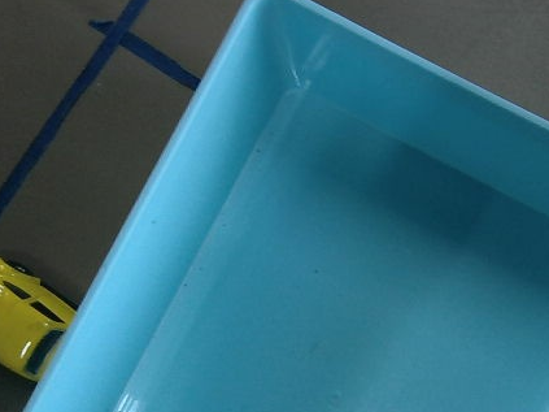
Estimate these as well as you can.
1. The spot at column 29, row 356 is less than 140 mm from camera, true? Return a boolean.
false
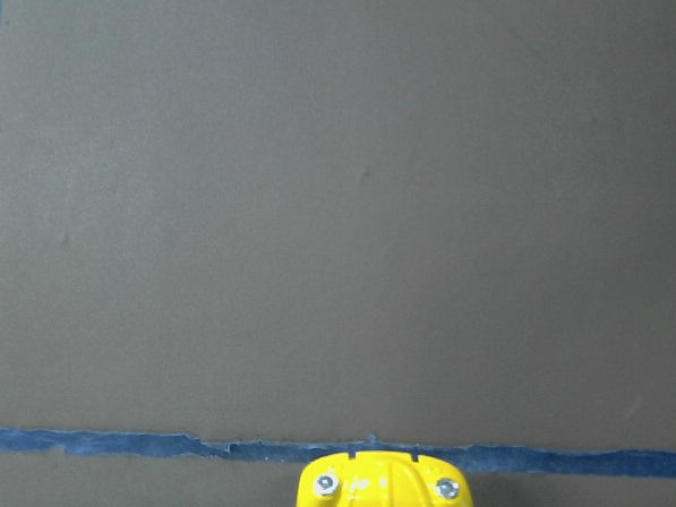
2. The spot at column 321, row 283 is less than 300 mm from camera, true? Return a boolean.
true
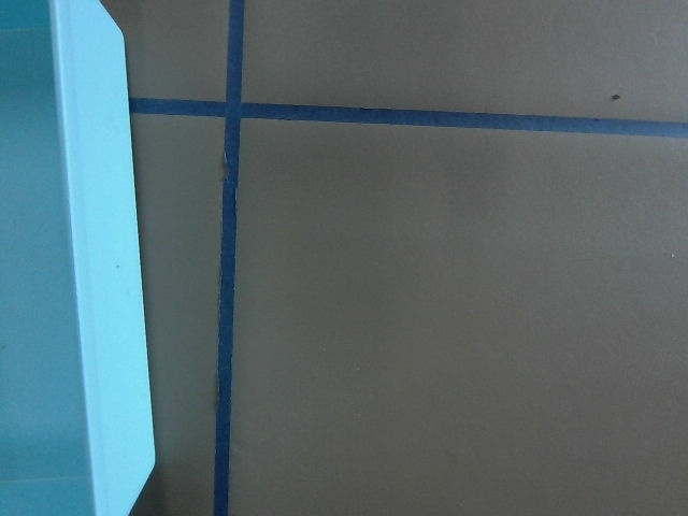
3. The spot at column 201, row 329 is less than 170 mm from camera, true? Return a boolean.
false
